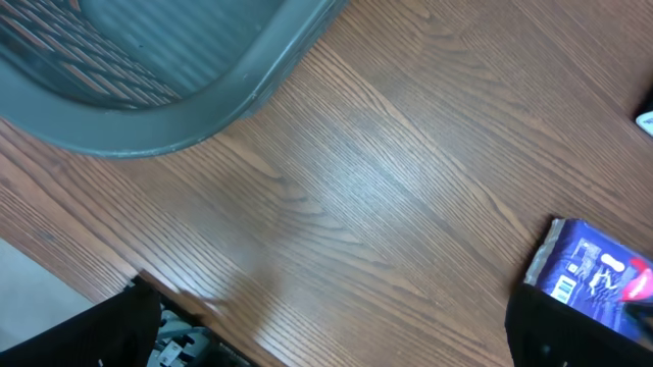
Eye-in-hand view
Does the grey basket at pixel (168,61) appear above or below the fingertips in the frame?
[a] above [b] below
a
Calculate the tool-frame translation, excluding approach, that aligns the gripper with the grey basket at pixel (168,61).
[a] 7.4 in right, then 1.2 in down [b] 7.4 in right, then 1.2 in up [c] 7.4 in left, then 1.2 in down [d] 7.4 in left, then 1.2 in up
d
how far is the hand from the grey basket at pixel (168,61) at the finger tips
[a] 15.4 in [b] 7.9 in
a
